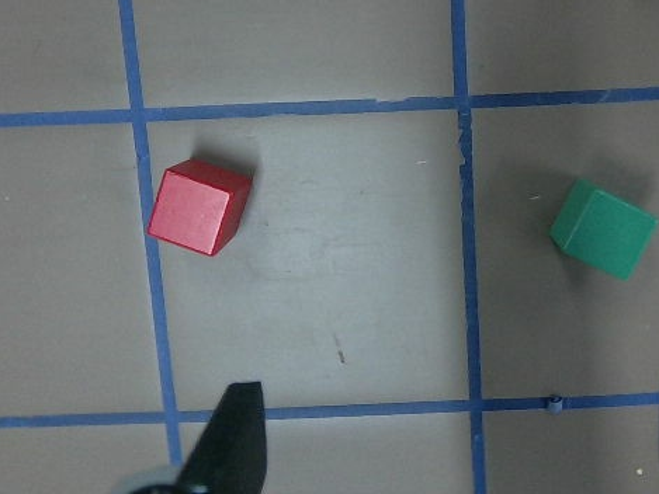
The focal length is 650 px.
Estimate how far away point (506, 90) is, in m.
0.475
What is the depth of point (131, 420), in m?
0.518
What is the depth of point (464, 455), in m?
0.519
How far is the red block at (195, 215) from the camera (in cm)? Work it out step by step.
Real size ≈ 6.2 cm
Edges: (185, 247), (212, 166)
Size in pixels = √((212 - 185)² + (247 - 166)²) = 85 px
Depth = focal length × real size / size in pixels = 650 × 6.2 / 85 = 47.4 cm
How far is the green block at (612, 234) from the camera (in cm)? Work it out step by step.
Real size ≈ 6.0 cm
Edges: (562, 210), (643, 250)
Size in pixels = √((643 - 562)² + (250 - 210)²) = 90 px
Depth = focal length × real size / size in pixels = 650 × 6.0 / 90 = 43.3 cm
